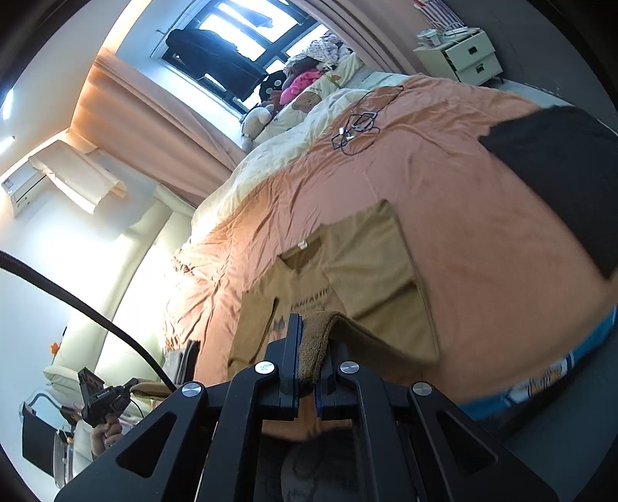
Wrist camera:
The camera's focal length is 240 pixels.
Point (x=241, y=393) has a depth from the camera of 64 millimeters.
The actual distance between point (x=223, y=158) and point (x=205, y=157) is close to 141 millimeters.
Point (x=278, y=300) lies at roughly 558 millimeters from the camera.
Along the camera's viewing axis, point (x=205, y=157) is 1582 millimeters out.
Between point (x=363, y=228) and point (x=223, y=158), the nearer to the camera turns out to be point (x=363, y=228).
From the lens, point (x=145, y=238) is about 1451 millimeters away.
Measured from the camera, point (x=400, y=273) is 341 millimeters away.
